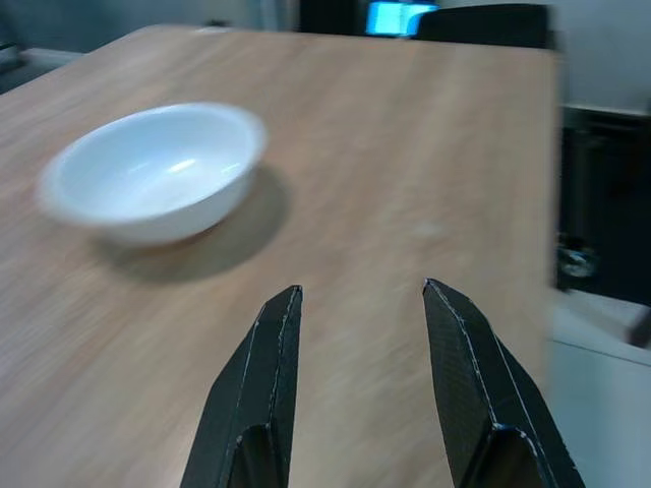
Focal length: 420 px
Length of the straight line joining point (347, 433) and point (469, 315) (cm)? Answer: approximately 15.3 centimeters
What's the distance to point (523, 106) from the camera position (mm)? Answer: approximately 459 millimeters
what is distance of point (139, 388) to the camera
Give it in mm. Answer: approximately 239 millimeters
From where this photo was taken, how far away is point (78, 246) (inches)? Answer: approximately 12.9 inches
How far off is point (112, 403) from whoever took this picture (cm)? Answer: approximately 23.3 centimeters
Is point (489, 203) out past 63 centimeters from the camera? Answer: no
